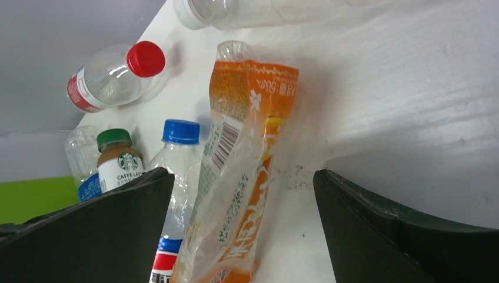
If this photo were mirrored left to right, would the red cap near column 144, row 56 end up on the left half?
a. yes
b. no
b.
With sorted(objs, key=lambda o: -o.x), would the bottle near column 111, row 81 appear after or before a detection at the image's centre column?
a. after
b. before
a.
